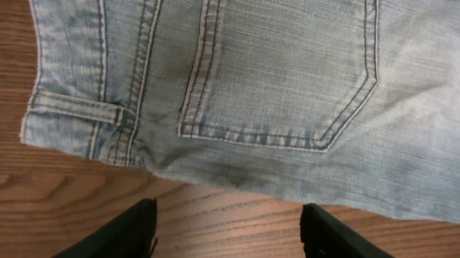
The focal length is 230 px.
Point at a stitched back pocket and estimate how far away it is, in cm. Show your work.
Position in the image: (283, 78)
Endpoints: (191, 75), (376, 75)
Apparent size = 376 - 191 = 185 px
True size ≈ 13.7 cm
Distance from the camera = focal length * true size / apparent size = 230 * 13.7 / 185 = 17.0 cm
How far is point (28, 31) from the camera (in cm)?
14.7
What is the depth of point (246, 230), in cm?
20.3
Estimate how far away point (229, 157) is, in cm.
17.0
